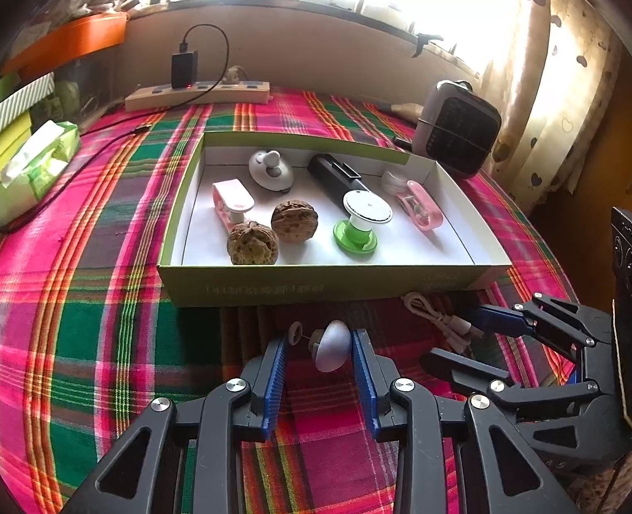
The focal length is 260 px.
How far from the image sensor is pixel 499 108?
410mm

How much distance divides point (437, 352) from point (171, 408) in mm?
127

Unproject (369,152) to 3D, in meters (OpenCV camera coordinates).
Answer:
(0.052, -0.103, 0.232)

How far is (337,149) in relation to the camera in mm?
224

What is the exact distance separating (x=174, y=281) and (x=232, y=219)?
2.43 inches

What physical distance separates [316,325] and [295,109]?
0.365m

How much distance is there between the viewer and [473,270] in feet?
0.497

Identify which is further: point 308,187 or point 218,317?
point 308,187

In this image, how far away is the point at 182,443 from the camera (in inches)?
2.30

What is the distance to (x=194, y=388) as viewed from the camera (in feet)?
0.329

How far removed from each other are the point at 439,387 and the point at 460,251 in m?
0.135

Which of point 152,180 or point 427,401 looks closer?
point 427,401

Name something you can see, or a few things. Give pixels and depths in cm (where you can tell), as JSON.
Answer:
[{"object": "small heater", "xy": [459, 131], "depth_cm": 27.8}, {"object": "power strip", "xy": [199, 96], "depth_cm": 31.5}, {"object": "small white dome-shaped knob", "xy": [333, 351], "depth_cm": 10.7}, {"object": "green box", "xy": [318, 286], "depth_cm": 12.7}, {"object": "tissue pack", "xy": [33, 164]}, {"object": "green-and-white spool", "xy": [360, 226], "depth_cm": 16.5}]

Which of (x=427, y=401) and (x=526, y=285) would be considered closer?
(x=427, y=401)

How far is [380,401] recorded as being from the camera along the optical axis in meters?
0.070

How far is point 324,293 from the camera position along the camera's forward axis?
135 millimetres

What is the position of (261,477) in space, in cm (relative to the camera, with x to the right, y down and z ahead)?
(-2.5, 9.7, 8.0)

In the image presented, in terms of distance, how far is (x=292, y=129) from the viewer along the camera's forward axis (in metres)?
0.301
